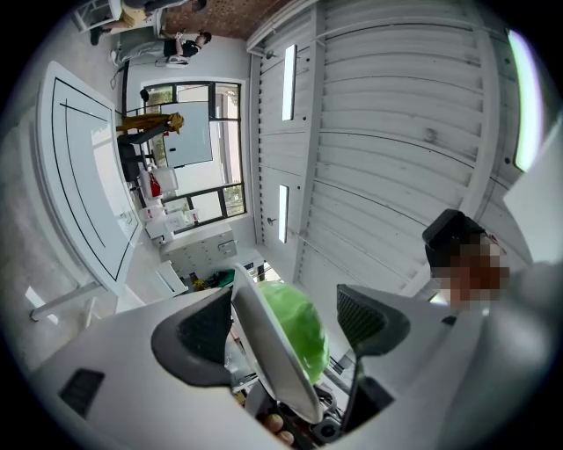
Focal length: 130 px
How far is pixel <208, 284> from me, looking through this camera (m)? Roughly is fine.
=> Somewhere near 3.39 m.
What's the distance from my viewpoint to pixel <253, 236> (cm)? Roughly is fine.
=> The camera is 416 cm from pixel <253, 236>.
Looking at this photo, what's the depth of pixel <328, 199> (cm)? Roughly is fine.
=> Estimated at 195 cm.
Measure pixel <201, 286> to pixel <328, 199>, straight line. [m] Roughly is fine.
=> Roughly 3.84 m in a straight line.
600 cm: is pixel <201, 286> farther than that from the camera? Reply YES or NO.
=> NO
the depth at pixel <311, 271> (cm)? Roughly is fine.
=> Roughly 286 cm.
